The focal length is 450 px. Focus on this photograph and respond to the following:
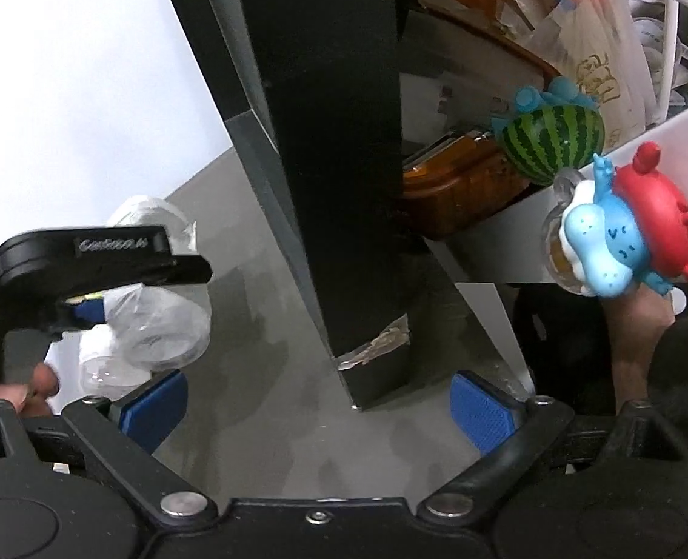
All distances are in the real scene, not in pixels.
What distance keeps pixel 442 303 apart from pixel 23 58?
0.426 meters

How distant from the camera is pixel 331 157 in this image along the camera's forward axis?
11.5cm

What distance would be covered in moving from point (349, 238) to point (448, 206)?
0.379 ft

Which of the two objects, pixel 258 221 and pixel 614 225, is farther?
pixel 258 221

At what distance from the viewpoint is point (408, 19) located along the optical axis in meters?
0.308

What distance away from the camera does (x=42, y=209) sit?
1.400 ft

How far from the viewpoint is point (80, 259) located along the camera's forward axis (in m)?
0.164

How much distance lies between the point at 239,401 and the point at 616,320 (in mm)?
333

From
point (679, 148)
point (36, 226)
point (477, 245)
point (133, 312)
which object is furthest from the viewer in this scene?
point (36, 226)

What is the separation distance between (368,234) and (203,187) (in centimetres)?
34.0

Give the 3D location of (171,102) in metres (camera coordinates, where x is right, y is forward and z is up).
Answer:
(-0.175, 0.411, 0.180)

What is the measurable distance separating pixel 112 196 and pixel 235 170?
0.520 feet

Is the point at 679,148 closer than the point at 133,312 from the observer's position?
Yes

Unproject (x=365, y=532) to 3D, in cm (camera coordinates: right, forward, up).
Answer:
(0.3, 5.3, -3.4)

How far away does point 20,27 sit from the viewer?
11.22 inches

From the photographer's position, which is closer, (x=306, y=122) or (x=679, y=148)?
(x=679, y=148)

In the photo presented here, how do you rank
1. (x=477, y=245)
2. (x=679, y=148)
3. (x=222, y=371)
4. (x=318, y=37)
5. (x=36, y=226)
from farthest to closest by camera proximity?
(x=36, y=226) → (x=222, y=371) → (x=477, y=245) → (x=318, y=37) → (x=679, y=148)

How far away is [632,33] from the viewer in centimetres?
30.7

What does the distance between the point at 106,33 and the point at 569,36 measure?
0.411m

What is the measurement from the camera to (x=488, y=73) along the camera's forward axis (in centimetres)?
26.5

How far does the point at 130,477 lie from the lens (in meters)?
0.060

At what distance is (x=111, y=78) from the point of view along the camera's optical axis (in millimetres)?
365

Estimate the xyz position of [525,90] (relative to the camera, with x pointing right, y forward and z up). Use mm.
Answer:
(61, 133, 63)
